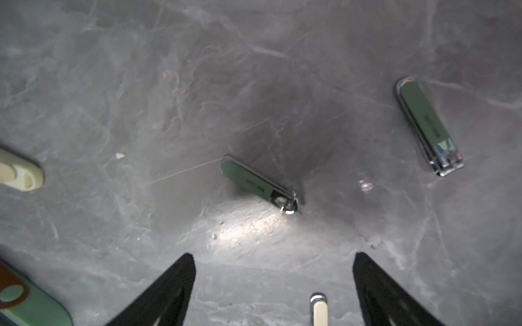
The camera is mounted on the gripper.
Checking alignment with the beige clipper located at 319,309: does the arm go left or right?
right

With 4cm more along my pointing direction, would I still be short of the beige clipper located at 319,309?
no

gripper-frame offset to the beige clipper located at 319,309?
right by 4.1cm; down by 6.7cm; forward by 1.5cm

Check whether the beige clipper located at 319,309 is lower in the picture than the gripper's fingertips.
yes

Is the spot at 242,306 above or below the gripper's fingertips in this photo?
below

